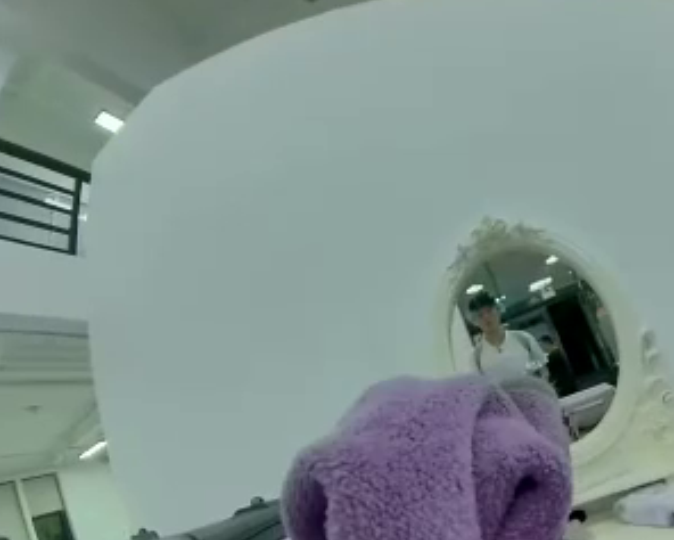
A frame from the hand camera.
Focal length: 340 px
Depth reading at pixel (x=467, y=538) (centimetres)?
That's 5.3 cm.
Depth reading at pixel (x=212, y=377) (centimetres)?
That's 130.3 cm.
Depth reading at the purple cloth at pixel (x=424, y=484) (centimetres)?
That's 6.2 cm.
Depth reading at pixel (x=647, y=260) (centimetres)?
That's 67.8 cm.
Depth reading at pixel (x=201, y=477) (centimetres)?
That's 123.4 cm.
